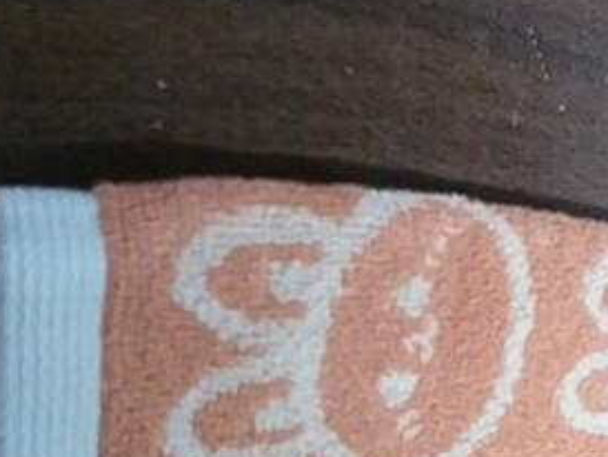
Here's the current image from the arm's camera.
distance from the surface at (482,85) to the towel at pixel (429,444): 6.5 cm
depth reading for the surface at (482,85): 13.6 cm
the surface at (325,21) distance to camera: 12.2 cm
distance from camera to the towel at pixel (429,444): 12.0 cm
